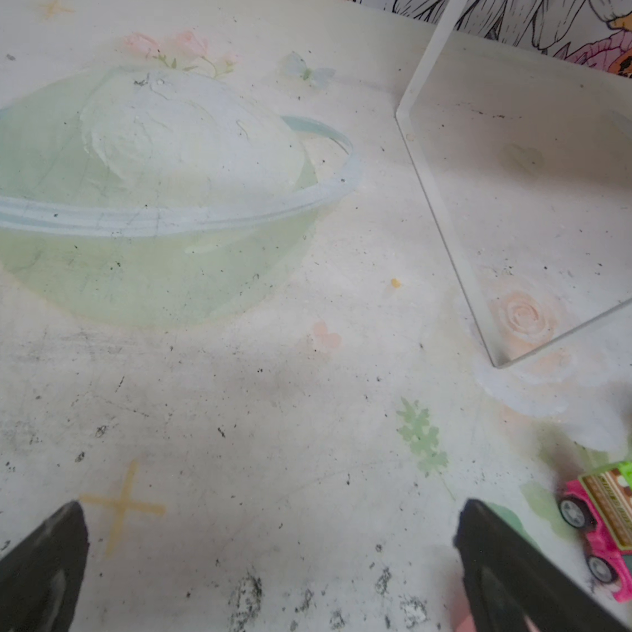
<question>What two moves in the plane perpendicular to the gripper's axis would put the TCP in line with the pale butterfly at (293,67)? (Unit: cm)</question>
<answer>1.9 to the right; 11.6 up</answer>
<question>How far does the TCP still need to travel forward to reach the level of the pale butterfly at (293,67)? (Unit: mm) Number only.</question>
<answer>294</answer>
